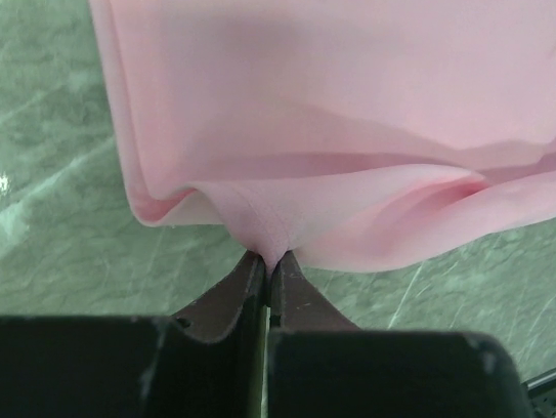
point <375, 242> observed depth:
24 centimetres
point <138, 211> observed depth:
19 centimetres
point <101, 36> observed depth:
16 centimetres
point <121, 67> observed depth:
16 centimetres
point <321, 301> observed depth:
9 centimetres
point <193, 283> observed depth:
22 centimetres
